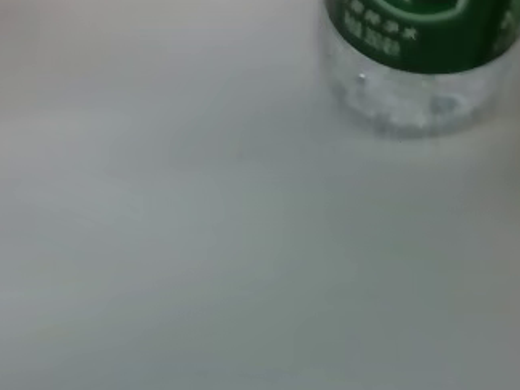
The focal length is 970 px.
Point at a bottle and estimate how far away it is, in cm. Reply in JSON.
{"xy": [422, 28], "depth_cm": 26.1}
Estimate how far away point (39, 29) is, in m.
0.316
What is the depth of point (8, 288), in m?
0.270
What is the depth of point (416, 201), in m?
0.290
